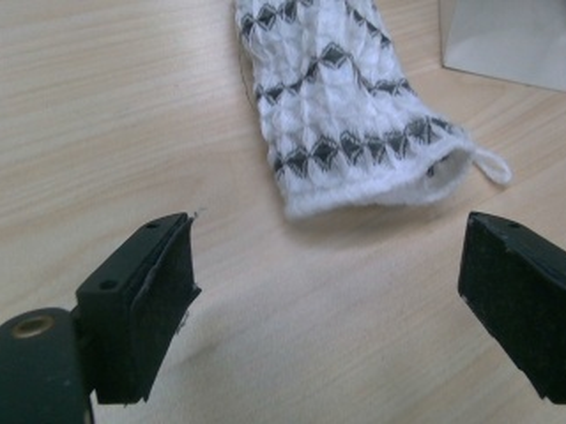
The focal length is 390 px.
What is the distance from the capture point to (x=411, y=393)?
0.401ft

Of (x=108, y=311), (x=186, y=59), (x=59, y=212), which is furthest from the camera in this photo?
(x=186, y=59)

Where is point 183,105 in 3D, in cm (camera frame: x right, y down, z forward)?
(-4.6, -4.9, 17.6)

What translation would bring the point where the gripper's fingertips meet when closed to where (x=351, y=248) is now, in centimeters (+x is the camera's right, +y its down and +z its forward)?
(1.5, 0.6, 3.3)

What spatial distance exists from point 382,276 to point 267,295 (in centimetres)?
4.3

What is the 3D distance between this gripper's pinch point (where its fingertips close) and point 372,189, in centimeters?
3.0

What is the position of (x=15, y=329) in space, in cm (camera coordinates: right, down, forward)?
(-4.4, 1.9, 6.3)

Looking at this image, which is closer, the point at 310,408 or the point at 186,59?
the point at 310,408

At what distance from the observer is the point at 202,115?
174 millimetres

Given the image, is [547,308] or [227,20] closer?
[547,308]

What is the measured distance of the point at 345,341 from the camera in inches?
5.08

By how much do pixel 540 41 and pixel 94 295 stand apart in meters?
0.267

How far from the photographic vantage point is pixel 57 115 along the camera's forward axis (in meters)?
0.168

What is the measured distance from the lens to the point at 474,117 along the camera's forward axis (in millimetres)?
188

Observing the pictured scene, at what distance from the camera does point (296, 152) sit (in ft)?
0.460

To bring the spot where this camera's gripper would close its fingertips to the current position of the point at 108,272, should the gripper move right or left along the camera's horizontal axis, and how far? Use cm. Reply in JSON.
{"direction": "left", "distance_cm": 4.3}

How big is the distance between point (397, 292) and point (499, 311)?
0.189 ft

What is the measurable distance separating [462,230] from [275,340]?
0.088 metres

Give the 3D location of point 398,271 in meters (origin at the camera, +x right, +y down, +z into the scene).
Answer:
(0.044, 0.022, 0.143)

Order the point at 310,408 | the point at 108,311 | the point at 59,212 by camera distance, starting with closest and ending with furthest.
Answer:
the point at 108,311
the point at 310,408
the point at 59,212

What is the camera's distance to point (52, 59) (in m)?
0.184

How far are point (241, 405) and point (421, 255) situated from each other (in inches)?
3.33

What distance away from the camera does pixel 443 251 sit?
0.149 metres

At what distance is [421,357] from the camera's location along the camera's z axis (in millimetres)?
128

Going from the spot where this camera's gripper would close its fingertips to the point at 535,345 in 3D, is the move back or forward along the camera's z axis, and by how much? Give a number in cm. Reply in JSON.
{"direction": "back", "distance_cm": 4.1}

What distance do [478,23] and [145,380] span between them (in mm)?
255

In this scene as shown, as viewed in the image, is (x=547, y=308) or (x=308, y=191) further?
(x=308, y=191)
